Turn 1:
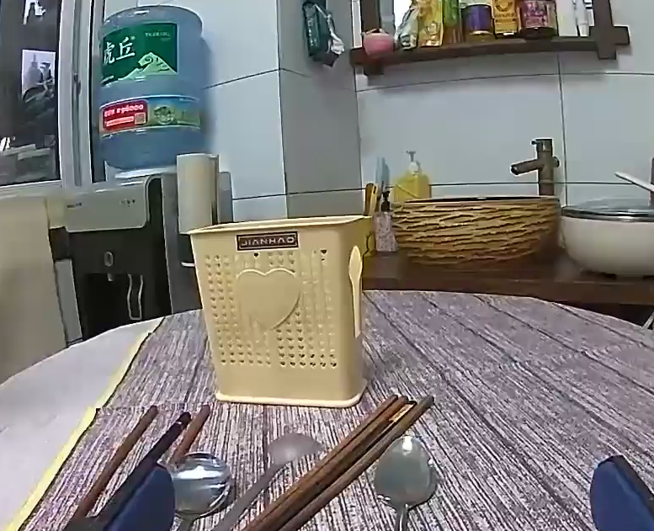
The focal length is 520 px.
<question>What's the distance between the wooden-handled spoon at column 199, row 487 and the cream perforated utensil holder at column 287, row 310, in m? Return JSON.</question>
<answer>{"answer_m": 0.172}</answer>
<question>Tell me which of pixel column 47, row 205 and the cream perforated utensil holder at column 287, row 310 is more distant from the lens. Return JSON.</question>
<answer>{"answer": "pixel column 47, row 205"}</answer>
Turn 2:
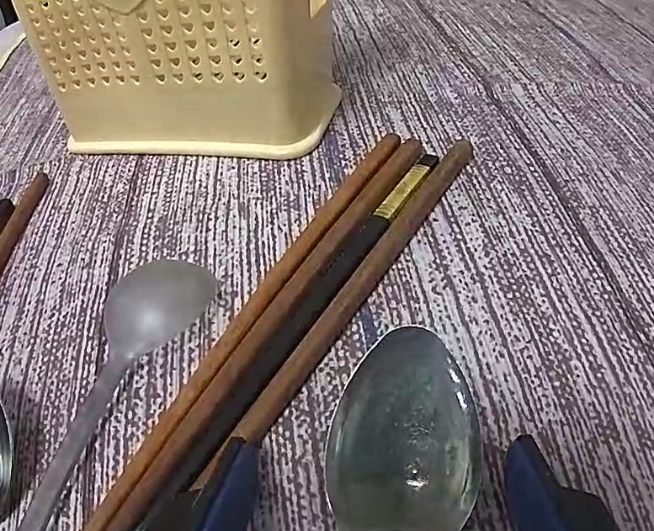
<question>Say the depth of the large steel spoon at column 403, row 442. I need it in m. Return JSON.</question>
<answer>{"answer_m": 0.109}</answer>
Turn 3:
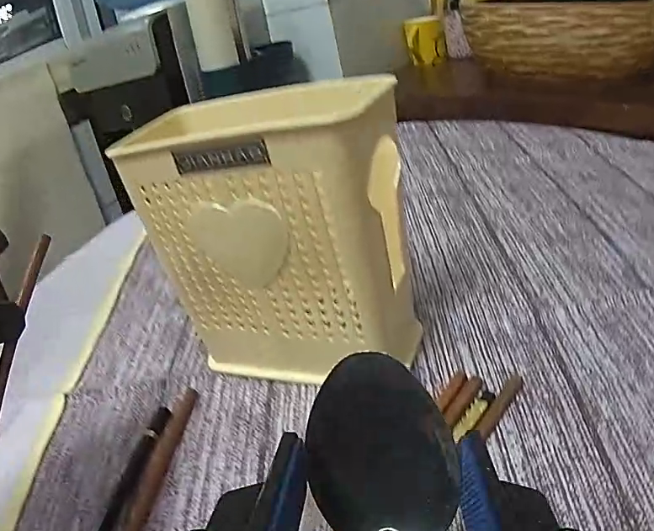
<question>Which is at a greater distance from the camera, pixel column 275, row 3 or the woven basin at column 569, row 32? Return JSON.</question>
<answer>{"answer": "pixel column 275, row 3"}</answer>
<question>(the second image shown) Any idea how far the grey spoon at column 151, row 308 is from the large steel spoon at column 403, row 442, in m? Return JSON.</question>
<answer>{"answer_m": 0.091}</answer>
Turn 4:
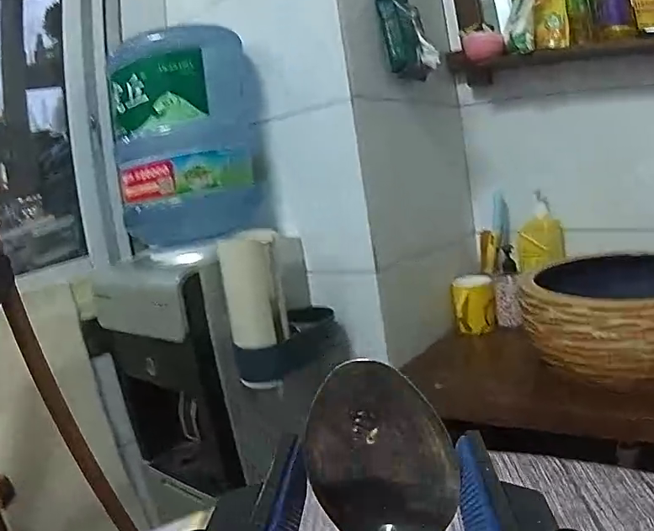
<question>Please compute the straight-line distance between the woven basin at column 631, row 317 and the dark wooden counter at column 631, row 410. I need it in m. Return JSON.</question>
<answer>{"answer_m": 0.128}</answer>
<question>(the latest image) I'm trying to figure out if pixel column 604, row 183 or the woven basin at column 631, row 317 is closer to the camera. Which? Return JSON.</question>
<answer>{"answer": "woven basin at column 631, row 317"}</answer>
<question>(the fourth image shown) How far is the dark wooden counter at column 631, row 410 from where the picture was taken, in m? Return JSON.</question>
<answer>{"answer_m": 0.585}</answer>
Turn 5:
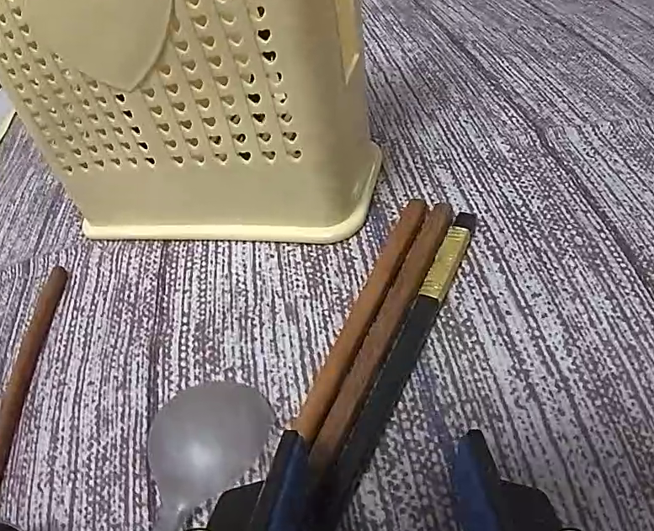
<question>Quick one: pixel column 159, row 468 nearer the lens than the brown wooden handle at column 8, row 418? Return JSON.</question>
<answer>{"answer": true}</answer>
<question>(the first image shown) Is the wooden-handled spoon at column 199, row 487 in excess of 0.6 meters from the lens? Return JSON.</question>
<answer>{"answer": false}</answer>
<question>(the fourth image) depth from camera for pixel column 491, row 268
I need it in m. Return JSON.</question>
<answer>{"answer_m": 1.066}</answer>
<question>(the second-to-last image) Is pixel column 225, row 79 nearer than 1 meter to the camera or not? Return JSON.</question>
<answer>{"answer": true}</answer>
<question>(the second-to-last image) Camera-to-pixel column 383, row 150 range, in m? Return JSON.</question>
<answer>{"answer_m": 0.892}</answer>
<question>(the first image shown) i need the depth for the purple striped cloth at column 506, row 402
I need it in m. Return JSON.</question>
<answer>{"answer_m": 0.395}</answer>
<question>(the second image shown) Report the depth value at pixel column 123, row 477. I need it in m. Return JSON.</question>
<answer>{"answer_m": 0.118}</answer>
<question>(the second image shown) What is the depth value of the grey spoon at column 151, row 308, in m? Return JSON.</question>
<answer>{"answer_m": 0.157}</answer>
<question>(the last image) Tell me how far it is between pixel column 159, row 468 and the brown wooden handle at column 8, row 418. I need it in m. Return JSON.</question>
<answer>{"answer_m": 0.074}</answer>
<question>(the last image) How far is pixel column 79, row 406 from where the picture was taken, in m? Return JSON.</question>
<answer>{"answer_m": 0.156}</answer>
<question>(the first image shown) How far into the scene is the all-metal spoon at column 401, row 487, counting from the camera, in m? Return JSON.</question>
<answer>{"answer_m": 0.278}</answer>
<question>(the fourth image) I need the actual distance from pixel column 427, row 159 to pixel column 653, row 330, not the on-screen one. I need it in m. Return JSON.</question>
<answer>{"answer_m": 0.568}</answer>
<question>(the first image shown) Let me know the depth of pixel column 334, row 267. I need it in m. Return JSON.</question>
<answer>{"answer_m": 0.401}</answer>
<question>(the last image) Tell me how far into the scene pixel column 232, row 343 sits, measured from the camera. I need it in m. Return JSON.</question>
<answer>{"answer_m": 0.163}</answer>
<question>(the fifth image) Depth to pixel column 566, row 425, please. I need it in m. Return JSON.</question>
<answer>{"answer_m": 0.123}</answer>
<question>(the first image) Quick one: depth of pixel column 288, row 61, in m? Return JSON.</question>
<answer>{"answer_m": 1.173}</answer>
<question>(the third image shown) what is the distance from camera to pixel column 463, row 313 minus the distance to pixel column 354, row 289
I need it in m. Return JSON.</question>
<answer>{"answer_m": 0.075}</answer>
